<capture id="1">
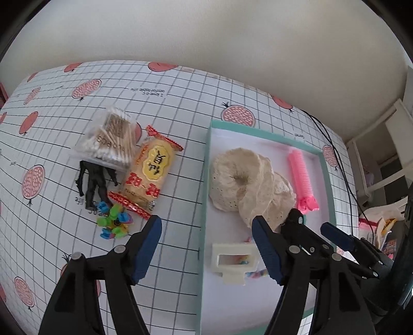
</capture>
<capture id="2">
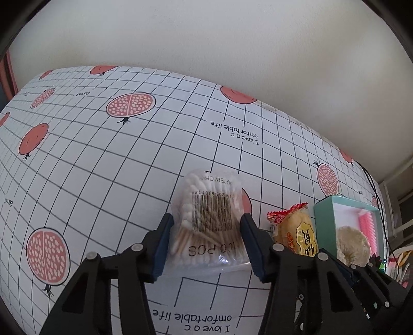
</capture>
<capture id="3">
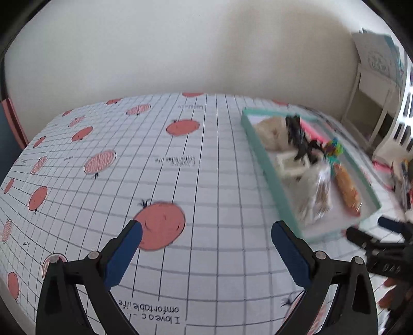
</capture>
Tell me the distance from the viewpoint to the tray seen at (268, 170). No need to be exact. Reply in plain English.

The tray seen at (268, 170) sits 0.21m from the camera.

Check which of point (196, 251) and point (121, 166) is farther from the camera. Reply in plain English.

Ranking point (196, 251) and point (121, 166) by depth, the farther comes out as point (121, 166).

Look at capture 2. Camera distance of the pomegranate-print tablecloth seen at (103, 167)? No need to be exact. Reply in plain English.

The pomegranate-print tablecloth seen at (103, 167) is at a depth of 0.14m.

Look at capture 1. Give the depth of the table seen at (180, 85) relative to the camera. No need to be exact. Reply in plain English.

The distance between the lens and the table seen at (180, 85) is 0.27m.

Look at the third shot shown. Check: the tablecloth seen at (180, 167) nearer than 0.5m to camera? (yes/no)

yes

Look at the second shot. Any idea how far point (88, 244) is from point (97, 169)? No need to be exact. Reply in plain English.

A straight line from point (88, 244) to point (97, 169) would be 0.07m long.

